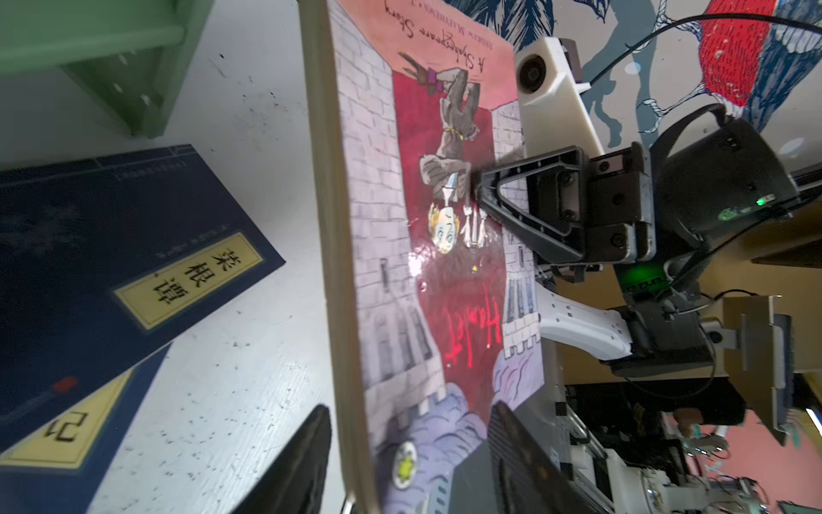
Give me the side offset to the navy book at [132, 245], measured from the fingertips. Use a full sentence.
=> Measured sideways from the fingers, the position of the navy book at [132, 245] is 18.9 cm to the left.
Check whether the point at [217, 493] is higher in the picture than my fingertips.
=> No.
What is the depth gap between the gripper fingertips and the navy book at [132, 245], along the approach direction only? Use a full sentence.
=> The remaining forward travel before the fingers are even with the navy book at [132, 245] is 11.6 cm.
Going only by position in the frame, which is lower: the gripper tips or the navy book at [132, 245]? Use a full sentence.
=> In the frame, the gripper tips appear lower than the navy book at [132, 245].
